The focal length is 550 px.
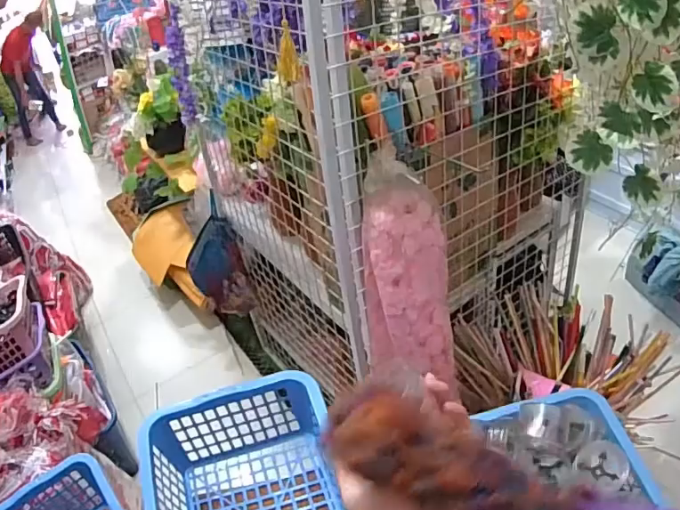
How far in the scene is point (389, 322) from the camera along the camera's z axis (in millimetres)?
994

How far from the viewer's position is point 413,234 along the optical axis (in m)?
0.929

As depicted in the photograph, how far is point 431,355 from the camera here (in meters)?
1.036

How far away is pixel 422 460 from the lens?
31.5 centimetres

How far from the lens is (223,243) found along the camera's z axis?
1776mm

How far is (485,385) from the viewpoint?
122.8cm

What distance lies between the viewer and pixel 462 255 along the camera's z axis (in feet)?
4.122

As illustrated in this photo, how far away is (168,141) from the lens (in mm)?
2213

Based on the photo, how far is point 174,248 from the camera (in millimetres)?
2374
